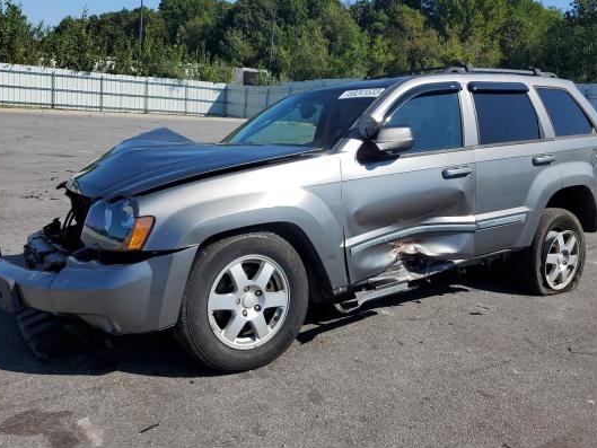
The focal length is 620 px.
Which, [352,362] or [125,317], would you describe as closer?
[125,317]

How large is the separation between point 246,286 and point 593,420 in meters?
1.90

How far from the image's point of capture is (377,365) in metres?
3.71

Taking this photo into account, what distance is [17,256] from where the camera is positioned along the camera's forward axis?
153 inches

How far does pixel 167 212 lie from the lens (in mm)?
3150

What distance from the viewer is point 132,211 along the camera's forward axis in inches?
124

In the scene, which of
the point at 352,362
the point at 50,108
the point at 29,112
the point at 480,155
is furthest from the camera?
the point at 50,108

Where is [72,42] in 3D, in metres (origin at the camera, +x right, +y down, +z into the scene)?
(-15.99, -12.87, 43.67)

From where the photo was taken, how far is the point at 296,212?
11.5 feet

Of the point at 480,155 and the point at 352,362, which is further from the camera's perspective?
the point at 480,155

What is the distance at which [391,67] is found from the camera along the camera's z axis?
6294cm

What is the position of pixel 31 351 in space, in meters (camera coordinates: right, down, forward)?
(-1.56, 0.74, 3.64)

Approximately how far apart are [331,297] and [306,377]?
54 centimetres

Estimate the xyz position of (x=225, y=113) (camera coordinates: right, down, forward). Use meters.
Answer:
(-5.58, -8.42, 47.13)

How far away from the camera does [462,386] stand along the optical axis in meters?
3.48

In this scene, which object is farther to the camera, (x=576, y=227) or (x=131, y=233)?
(x=576, y=227)

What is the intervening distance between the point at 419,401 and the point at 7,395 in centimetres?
210

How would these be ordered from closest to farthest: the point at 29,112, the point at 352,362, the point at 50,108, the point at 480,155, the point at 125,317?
the point at 125,317
the point at 352,362
the point at 480,155
the point at 29,112
the point at 50,108

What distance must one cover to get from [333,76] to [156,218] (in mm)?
53546

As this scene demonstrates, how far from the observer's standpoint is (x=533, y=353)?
3994mm

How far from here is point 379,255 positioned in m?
3.94

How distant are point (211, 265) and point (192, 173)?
1.65 feet

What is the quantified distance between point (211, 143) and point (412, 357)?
197 cm
